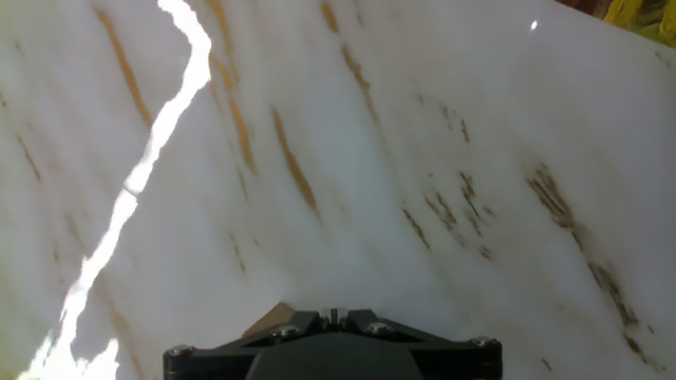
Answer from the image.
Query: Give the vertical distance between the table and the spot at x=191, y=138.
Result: It's 0.0 cm up.
